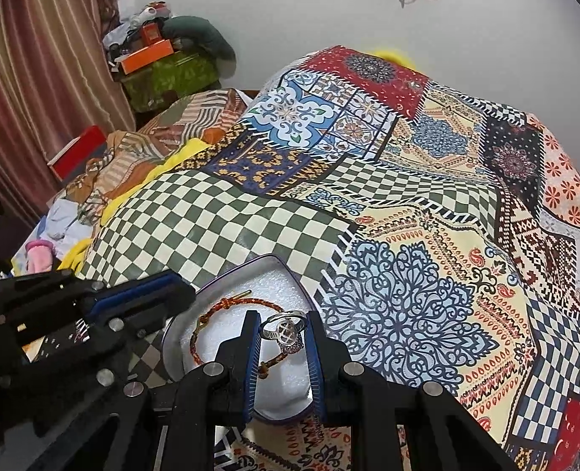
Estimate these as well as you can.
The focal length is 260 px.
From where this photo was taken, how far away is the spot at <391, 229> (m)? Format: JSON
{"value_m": 0.194}

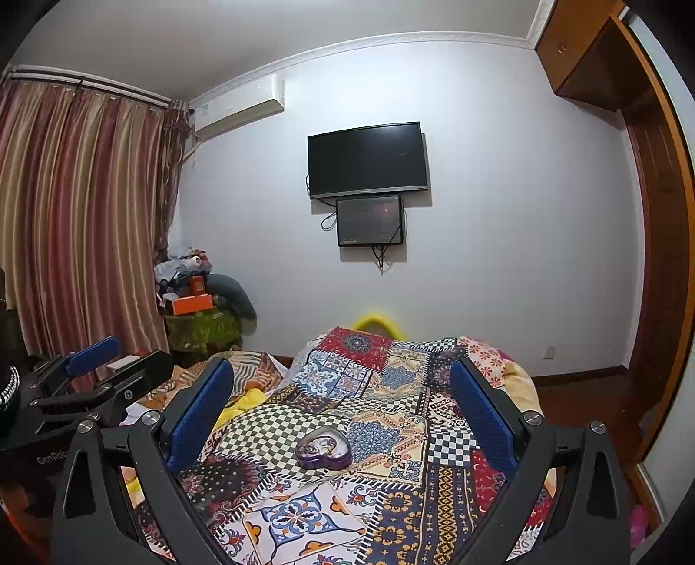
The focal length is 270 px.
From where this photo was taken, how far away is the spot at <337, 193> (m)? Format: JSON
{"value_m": 1.561}

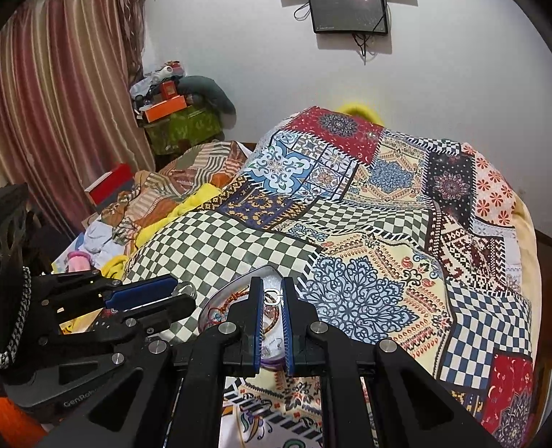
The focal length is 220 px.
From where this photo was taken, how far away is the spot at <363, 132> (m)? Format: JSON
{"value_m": 0.547}

